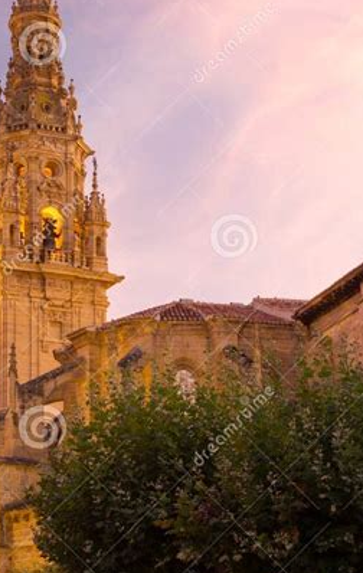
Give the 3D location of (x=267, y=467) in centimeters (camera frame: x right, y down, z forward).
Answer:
(128, 270, 1741)

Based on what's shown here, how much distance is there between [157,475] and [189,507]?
286cm

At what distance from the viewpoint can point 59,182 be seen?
68.2 metres

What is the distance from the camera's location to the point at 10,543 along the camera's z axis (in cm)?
3873

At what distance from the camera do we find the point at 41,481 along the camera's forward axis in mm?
23009

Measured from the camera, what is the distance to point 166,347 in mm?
40390

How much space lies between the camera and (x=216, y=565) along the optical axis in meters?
20.0

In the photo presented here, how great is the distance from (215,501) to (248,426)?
4.33 feet

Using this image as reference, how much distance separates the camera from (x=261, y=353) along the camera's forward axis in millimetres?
39750

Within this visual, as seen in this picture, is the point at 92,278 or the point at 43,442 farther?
the point at 92,278

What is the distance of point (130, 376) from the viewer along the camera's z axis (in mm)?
24521

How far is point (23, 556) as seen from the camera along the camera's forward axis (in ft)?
125

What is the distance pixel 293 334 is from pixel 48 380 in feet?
29.2

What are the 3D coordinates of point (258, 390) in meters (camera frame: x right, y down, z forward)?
(1.34, 1.82, 20.37)

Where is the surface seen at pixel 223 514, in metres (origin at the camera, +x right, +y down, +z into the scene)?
(0.67, 3.58, 18.25)

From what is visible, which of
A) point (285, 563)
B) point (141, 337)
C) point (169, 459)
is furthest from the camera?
point (141, 337)

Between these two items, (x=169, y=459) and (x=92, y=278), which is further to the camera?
(x=92, y=278)

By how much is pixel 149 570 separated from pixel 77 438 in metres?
2.97

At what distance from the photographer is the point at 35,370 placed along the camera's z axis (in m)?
62.2

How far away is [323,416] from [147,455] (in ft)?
15.3

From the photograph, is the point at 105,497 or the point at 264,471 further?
the point at 105,497

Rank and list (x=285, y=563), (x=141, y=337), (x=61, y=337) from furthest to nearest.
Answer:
(x=61, y=337) → (x=141, y=337) → (x=285, y=563)

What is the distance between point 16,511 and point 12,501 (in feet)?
2.15
